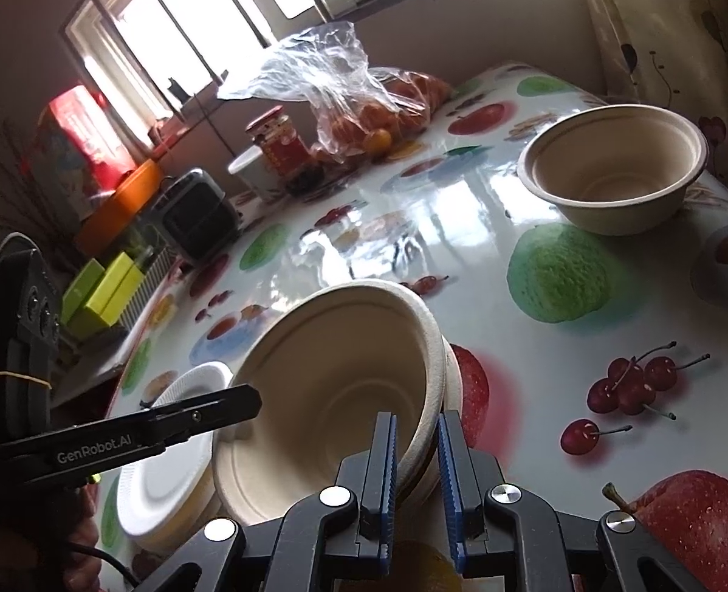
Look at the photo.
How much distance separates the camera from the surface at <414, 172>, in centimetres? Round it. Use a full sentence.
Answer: The surface at <414, 172> appears at a camera distance of 41 centimetres.
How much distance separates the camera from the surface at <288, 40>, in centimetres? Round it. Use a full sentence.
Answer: The surface at <288, 40> appears at a camera distance of 49 centimetres.
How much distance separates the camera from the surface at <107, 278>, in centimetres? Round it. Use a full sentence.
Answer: The surface at <107, 278> appears at a camera distance of 64 centimetres.
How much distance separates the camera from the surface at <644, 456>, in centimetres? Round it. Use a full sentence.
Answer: The surface at <644, 456> appears at a camera distance of 12 centimetres.
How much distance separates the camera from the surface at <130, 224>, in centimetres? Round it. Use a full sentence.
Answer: The surface at <130, 224> appears at a camera distance of 74 centimetres.
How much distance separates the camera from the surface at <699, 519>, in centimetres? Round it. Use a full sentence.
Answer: The surface at <699, 519> appears at a camera distance of 8 centimetres.
